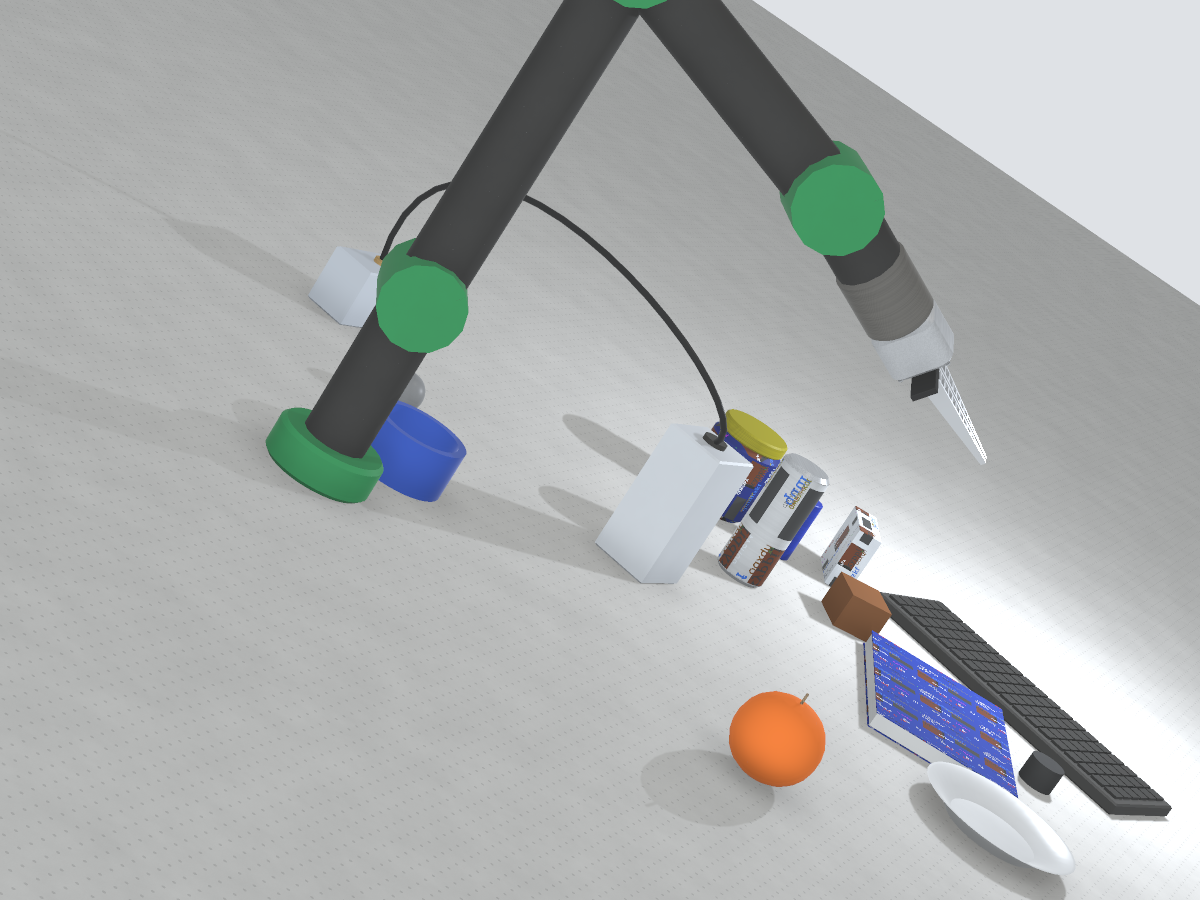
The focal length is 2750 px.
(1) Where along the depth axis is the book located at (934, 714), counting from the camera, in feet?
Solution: About 9 feet
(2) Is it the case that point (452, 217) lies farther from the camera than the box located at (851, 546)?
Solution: Nope
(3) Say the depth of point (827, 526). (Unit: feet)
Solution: About 10 feet
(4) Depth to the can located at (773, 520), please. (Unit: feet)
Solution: About 9 feet
